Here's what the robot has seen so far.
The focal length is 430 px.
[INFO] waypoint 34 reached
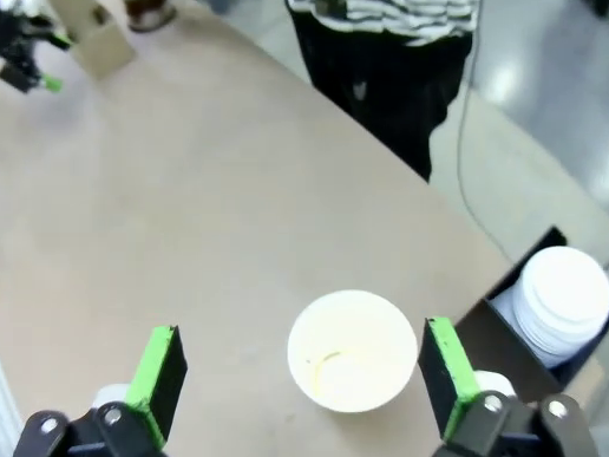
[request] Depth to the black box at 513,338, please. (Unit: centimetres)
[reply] 31.3
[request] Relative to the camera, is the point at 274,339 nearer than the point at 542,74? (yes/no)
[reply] Yes.
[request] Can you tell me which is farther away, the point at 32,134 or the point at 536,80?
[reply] point at 536,80
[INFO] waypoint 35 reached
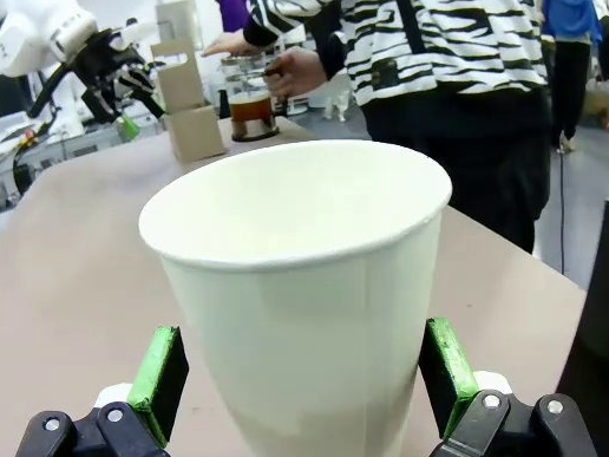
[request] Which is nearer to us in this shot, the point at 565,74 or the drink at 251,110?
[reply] drink at 251,110
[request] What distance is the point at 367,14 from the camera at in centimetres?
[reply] 54.5
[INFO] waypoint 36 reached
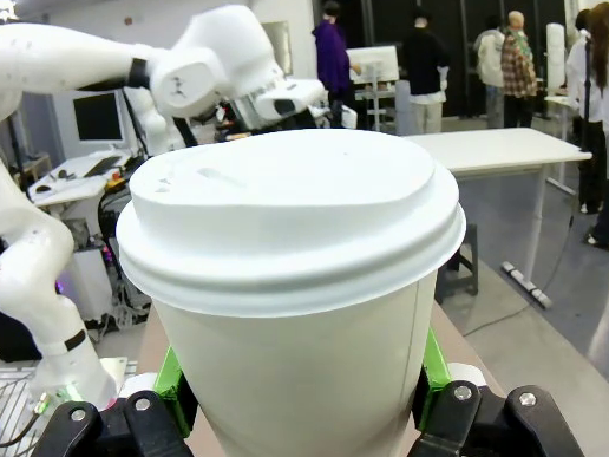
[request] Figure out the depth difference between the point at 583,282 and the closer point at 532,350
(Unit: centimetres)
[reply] 42.8
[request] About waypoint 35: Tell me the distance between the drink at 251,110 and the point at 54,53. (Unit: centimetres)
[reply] 39.0
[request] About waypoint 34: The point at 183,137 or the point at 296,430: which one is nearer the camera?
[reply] point at 296,430
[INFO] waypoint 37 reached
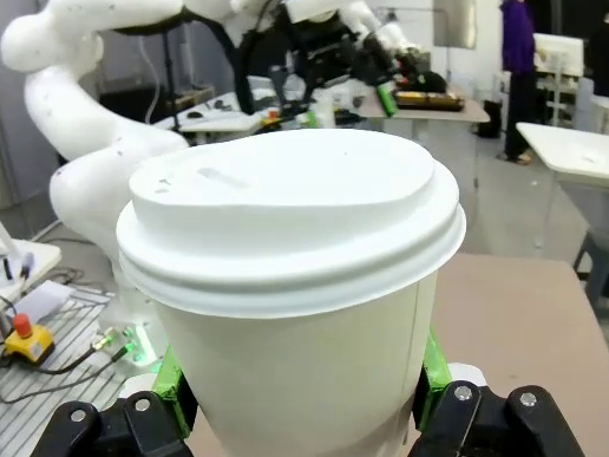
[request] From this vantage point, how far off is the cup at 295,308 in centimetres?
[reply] 7.3
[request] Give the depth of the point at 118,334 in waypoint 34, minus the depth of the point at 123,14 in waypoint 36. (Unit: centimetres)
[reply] -484.3
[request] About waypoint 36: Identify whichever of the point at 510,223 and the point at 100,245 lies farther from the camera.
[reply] point at 510,223
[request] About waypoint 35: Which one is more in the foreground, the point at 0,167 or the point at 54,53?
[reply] point at 54,53
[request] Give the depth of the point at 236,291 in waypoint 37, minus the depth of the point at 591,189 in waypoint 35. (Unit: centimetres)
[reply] -231.9
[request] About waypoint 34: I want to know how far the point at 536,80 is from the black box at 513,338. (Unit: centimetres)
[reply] 198.2
